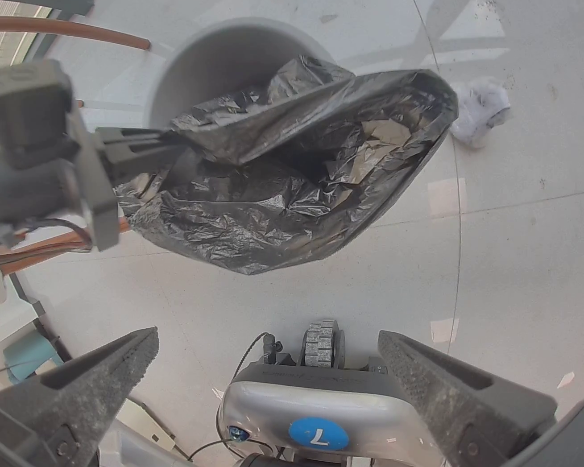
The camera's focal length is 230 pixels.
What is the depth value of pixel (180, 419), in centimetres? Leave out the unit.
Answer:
108.8
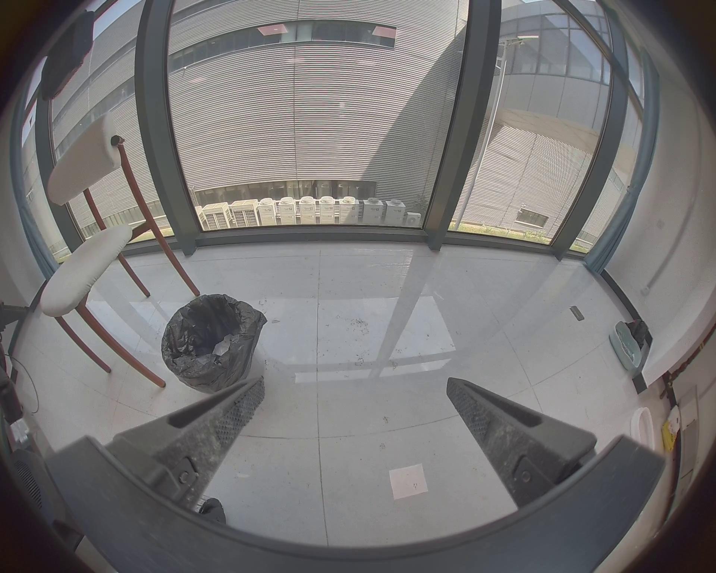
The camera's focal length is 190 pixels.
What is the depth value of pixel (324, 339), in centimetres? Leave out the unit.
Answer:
66.1
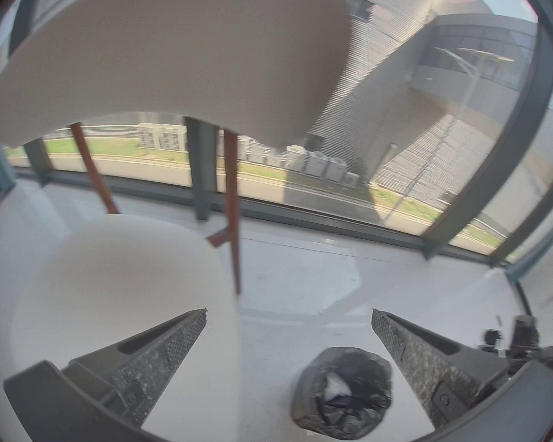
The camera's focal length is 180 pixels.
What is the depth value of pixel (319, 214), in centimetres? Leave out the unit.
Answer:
99.4
